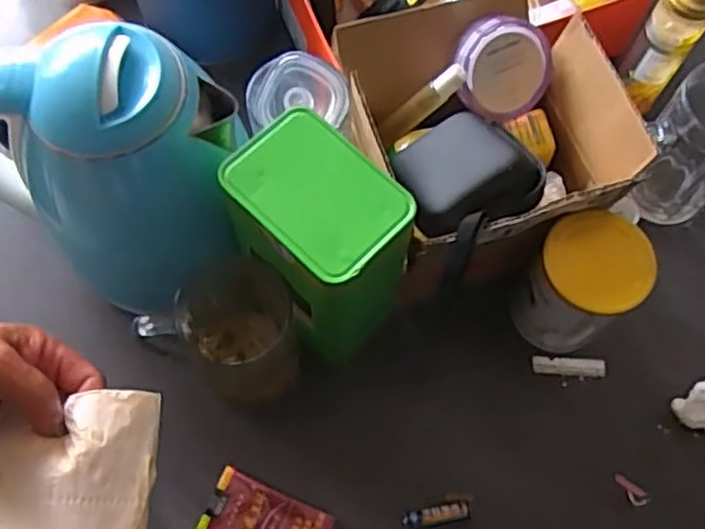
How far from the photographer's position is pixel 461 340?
0.59 m

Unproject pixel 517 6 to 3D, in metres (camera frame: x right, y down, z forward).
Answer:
(0.126, -0.197, 0.557)

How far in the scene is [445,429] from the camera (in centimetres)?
56.3

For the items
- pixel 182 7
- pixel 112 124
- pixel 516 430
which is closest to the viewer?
pixel 112 124

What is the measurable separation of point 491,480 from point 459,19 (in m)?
0.35

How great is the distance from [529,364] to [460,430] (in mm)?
76

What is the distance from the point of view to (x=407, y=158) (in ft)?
1.73

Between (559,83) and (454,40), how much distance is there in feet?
0.29

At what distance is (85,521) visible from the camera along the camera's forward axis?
391 millimetres

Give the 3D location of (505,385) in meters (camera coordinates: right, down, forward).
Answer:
(0.121, 0.096, 0.575)

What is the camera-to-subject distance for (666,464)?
0.55 meters

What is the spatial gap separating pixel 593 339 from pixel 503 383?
8.0cm

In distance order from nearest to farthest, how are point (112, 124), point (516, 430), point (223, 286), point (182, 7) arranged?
point (112, 124) < point (223, 286) < point (516, 430) < point (182, 7)

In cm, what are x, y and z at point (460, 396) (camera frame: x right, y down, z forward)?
(8.5, 10.3, 57.1)

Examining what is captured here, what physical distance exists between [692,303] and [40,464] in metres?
0.50

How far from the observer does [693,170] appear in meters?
0.58

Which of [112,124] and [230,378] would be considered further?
[230,378]

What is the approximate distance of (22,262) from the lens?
1.988 ft

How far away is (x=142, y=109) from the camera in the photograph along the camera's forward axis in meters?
0.41

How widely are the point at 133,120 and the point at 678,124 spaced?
0.38 m

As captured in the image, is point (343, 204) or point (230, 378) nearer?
point (343, 204)

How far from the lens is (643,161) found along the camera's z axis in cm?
49.0

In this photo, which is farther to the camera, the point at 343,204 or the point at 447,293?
the point at 447,293
